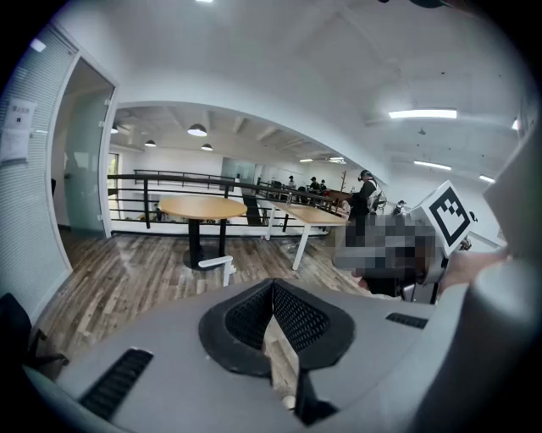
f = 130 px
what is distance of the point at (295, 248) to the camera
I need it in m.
It's 2.341 meters away.
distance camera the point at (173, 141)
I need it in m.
5.127 meters from the camera.
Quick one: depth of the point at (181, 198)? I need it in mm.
The point at (181, 198) sits about 1412 millimeters away.
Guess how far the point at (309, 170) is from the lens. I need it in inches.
Roughly 292.9 inches from the viewpoint.
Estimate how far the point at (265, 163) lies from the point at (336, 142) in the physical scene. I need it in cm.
The distance is about 555.4 centimeters.
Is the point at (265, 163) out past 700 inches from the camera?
Nope
